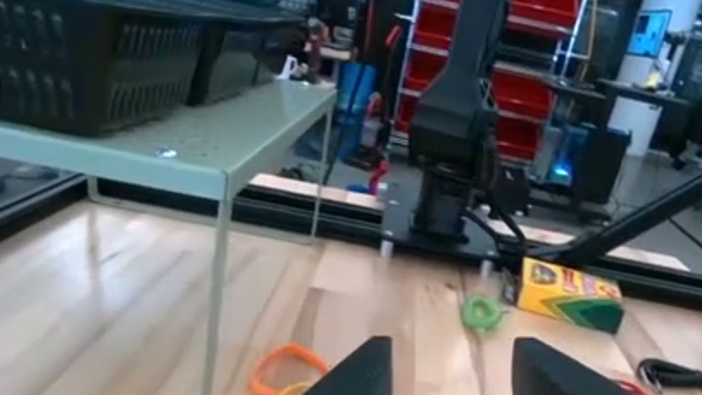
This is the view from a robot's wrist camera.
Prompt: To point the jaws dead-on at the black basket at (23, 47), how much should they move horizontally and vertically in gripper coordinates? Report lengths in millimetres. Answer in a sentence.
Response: In gripper coordinates, pointing the fingers straight at the black basket at (23, 47) calls for a shift of 155 mm left and 63 mm up.

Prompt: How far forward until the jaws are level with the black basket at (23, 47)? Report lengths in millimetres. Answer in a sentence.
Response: Depth-wise, along the approach, the black basket at (23, 47) lies in front of the fingers by 128 mm.

